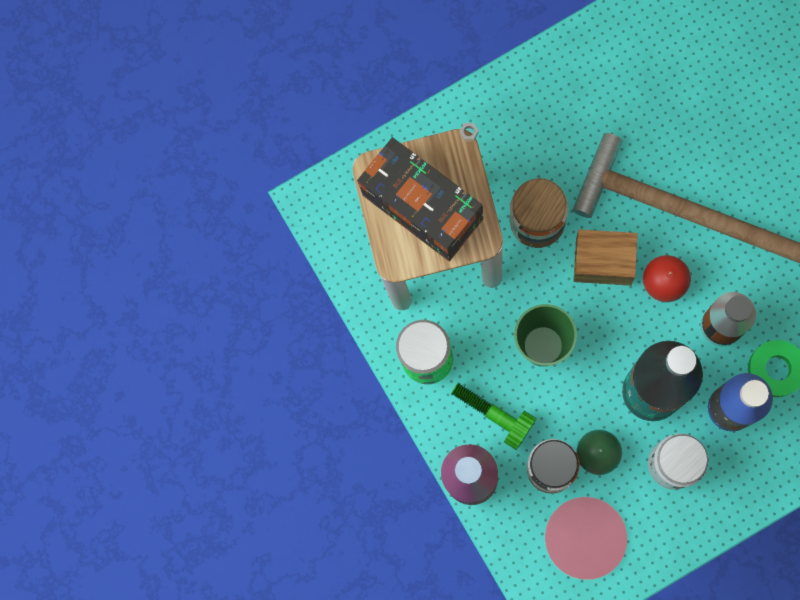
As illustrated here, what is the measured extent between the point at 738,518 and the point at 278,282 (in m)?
1.124

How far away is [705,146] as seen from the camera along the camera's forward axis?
6.138ft

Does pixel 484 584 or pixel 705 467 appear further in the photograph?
pixel 484 584

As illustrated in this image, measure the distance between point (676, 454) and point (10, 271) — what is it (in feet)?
4.817

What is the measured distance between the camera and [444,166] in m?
1.676

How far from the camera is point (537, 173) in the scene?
1.880m

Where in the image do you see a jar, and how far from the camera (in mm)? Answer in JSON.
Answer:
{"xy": [538, 213], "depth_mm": 1772}

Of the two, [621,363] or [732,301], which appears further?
[621,363]

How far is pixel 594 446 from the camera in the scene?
5.768 ft

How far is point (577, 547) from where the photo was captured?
1.789m

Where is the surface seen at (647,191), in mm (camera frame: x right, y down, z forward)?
(318, -139, 1840)

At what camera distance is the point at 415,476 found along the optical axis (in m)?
2.573

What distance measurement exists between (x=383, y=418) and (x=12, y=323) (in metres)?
0.719

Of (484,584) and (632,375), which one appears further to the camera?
(484,584)

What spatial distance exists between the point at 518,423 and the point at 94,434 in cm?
110.9

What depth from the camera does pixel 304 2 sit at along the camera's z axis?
2745mm

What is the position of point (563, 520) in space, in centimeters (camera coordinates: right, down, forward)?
(20.5, 27.7, 179.6)

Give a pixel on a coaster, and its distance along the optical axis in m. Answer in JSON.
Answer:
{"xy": [586, 538], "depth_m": 1.790}

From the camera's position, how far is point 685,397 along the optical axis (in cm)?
162.0
